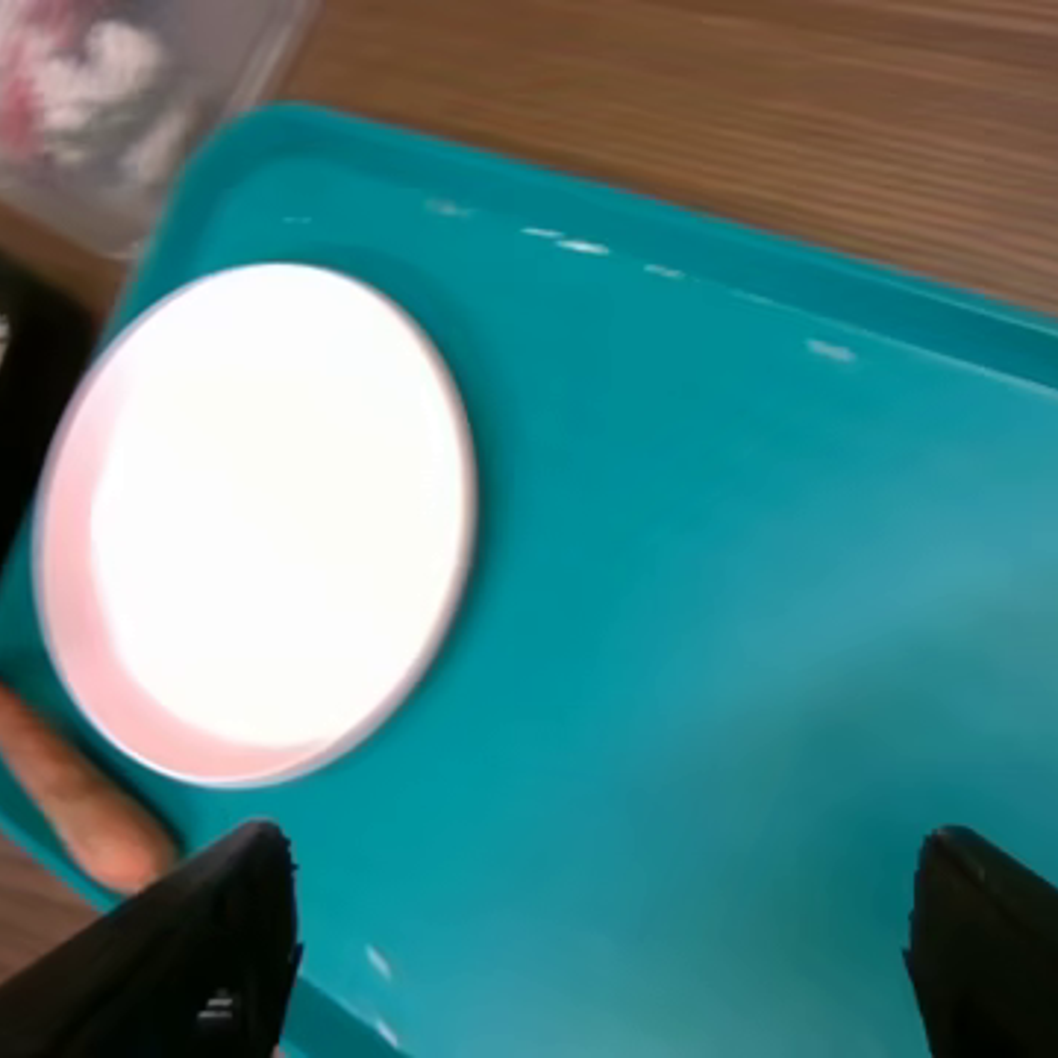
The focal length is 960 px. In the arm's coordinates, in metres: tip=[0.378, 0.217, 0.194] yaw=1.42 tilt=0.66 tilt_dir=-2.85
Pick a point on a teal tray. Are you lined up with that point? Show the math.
Teal tray: pixel (912, 574)
Where the gripper would land if lowered vertically: (815, 743)
Offset right in the image ~ 0.030 m
Offset up in the image ~ 0.049 m
Image right, in the arm's axes = (cos(yaw), sin(yaw)) = (cos(1.42), sin(1.42)) = (0.150, 0.989)
Image up, in the arm's axes = (-sin(yaw), cos(yaw)) = (-0.989, 0.150)
Move = offset right * image right + offset up * image up = 0.030 * (0.150, 0.989) + 0.049 * (-0.989, 0.150) = (-0.044, 0.037) m
New position = tip + move = (0.378, 0.217) + (-0.044, 0.037) = (0.334, 0.254) m
Distance to move = sqrt((-0.044)**2 + 0.037**2) = 0.057 m
Lined up (within 0.02 m)? 0.057 >= 0.02, so no
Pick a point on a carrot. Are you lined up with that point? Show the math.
Carrot: pixel (116, 839)
Where the gripper would land if lowered vertically: (815, 743)
Offset right in the image ~ -0.237 m
Offset up in the image ~ -0.038 m
Image right, in the arm's axes = (cos(yaw), sin(yaw)) = (cos(1.42), sin(1.42)) = (0.150, 0.989)
Image up, in the arm's axes = (-sin(yaw), cos(yaw)) = (-0.989, 0.150)
Move = offset right * image right + offset up * image up = -0.237 * (0.150, 0.989) + (-0.038) * (-0.989, 0.150) = (0.002, -0.240) m
New position = tip + move = (0.378, 0.217) + (0.002, -0.240) = (0.380, -0.023) m
Distance to move = sqrt(0.002**2 + (-0.240)**2) = 0.240 m
Lined up (within 0.02 m)? 0.240 >= 0.02, so no
